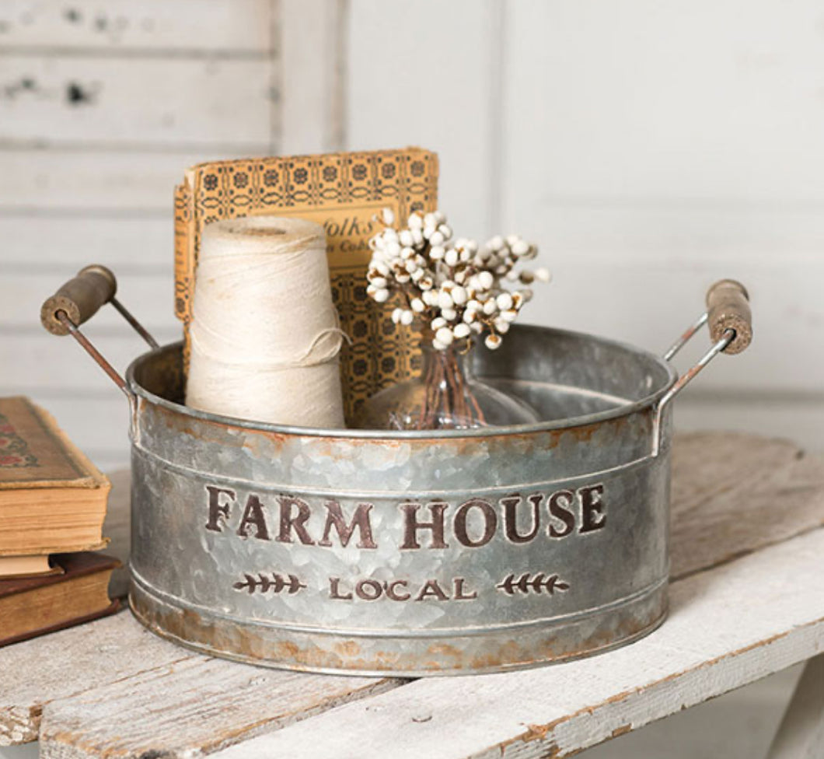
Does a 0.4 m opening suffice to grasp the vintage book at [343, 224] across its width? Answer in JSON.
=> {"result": true}
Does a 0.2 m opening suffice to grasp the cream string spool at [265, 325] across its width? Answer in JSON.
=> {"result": true}
